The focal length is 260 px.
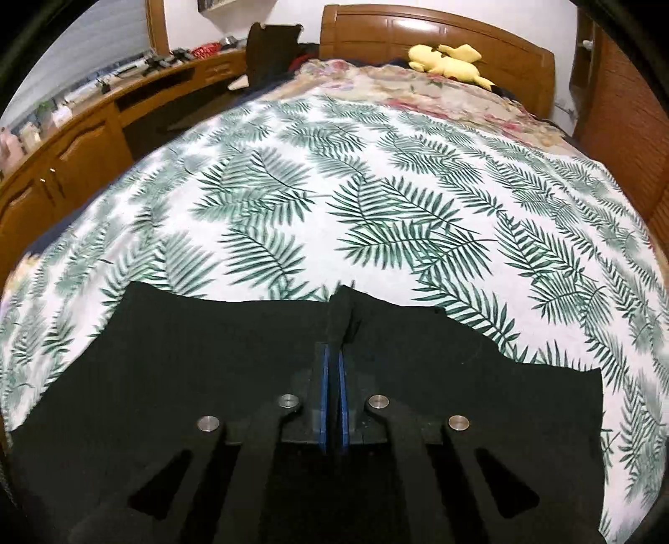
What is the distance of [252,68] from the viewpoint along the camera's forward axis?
838 mm
